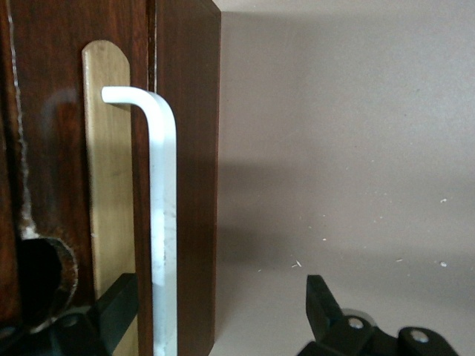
What's the distance from the claw tips to the handle seen at (160, 120)? Round it.

~10 centimetres

